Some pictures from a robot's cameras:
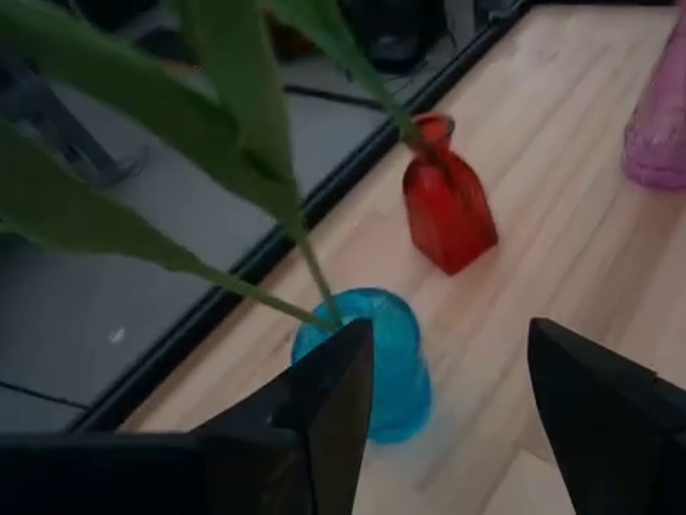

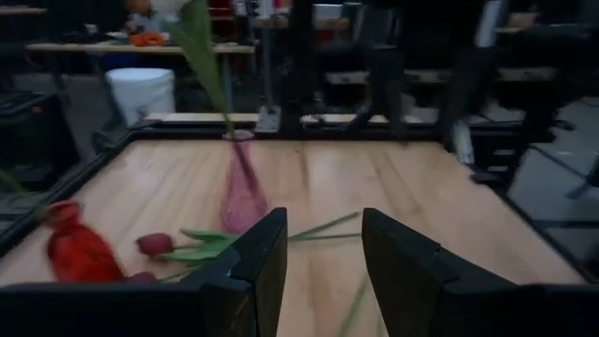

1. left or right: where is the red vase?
Left
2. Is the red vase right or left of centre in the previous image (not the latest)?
Right
